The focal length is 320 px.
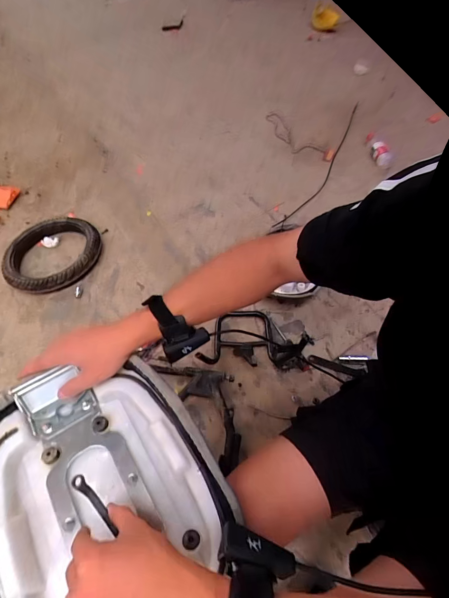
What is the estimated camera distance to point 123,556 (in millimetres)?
274

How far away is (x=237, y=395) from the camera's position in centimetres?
90.8

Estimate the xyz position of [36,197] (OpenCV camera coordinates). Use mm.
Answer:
(-897, -483, 1524)

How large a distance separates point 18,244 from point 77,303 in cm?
36.9

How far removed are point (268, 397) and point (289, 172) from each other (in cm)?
104.1

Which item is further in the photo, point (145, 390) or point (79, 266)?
point (79, 266)

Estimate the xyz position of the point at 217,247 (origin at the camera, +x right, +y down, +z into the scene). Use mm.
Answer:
(-27, -201, 1249)

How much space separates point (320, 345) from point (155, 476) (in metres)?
0.685

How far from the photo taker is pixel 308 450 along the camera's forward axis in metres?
0.460

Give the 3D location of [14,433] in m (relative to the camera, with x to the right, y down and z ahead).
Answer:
(-0.273, 0.175, 0.416)

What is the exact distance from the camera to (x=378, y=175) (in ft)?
4.684

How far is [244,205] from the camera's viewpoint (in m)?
1.372

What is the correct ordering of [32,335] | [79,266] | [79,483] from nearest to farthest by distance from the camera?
[79,483] < [32,335] < [79,266]

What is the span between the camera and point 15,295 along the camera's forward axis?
1182 mm

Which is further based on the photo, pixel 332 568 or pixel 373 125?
pixel 373 125

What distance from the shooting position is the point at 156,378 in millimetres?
427

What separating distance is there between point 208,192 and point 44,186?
2.600 feet

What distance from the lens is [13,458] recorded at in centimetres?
40.2

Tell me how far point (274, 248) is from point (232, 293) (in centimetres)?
7.6

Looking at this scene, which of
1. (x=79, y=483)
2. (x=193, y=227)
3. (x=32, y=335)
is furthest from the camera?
(x=193, y=227)

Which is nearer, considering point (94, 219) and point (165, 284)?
point (165, 284)

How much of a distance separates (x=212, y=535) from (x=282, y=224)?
3.465 feet

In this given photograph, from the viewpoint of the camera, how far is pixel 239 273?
40.1 centimetres
